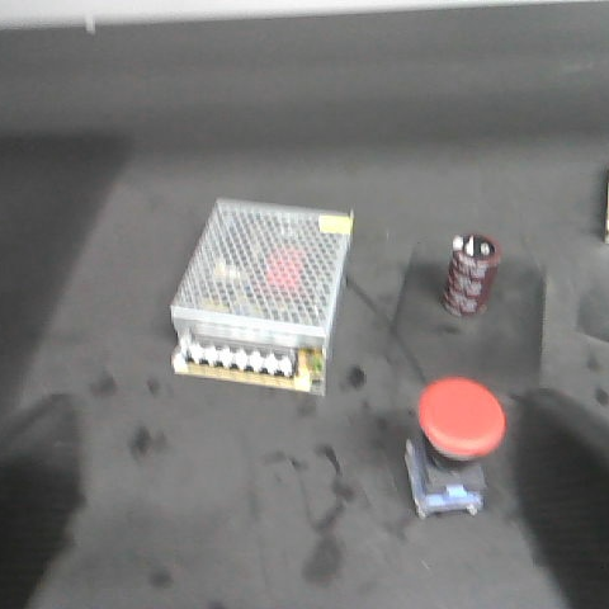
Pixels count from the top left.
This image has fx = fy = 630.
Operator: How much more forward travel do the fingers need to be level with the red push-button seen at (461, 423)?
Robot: It's 13.7 centimetres.
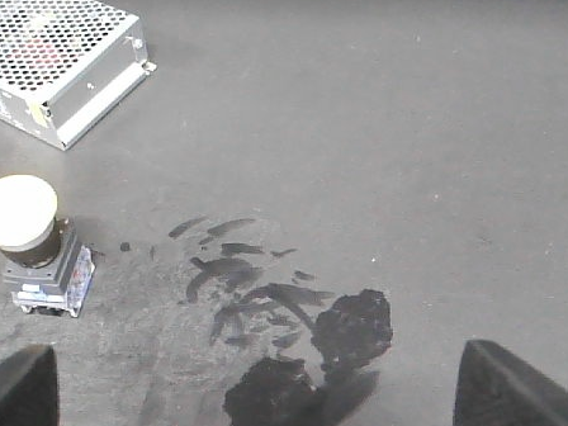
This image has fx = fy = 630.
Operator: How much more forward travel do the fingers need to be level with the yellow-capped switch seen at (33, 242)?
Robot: It's 16.8 centimetres.
